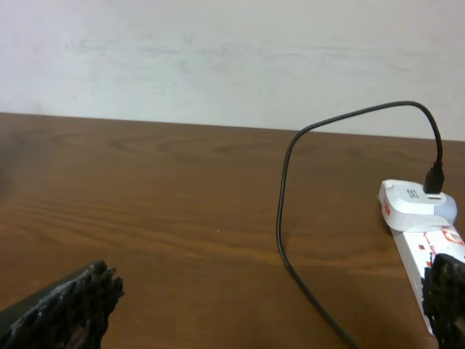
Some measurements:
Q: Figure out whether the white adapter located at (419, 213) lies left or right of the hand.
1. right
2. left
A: 1
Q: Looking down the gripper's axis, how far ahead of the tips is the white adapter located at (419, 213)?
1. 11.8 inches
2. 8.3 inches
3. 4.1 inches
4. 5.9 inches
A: 2
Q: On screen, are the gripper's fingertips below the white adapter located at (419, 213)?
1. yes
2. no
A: 1
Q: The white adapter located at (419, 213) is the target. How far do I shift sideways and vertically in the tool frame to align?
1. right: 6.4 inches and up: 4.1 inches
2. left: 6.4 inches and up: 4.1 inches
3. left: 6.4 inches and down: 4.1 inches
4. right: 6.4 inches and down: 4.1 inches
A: 4
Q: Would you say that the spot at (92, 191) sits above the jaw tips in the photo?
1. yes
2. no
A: 1
